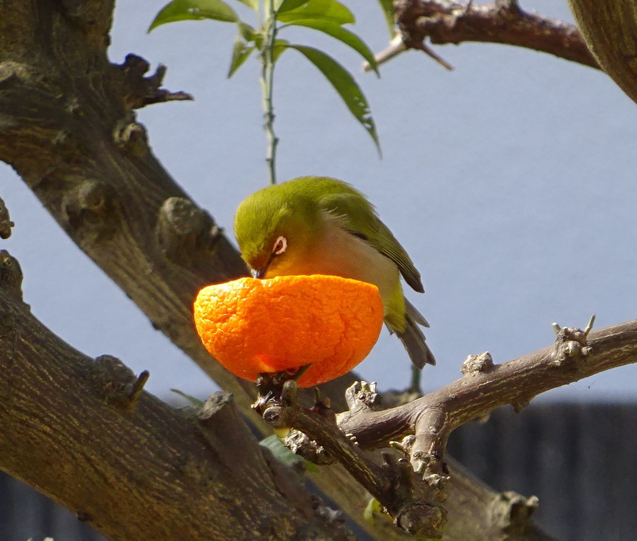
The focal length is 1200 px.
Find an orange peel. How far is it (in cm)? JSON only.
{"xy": [289, 324], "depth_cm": 43.3}
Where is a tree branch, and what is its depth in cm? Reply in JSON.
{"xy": [443, 417], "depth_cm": 48.7}
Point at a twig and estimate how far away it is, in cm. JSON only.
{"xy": [349, 453], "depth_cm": 43.0}
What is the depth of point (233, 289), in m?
0.443
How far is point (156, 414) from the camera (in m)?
0.604
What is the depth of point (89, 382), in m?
0.573
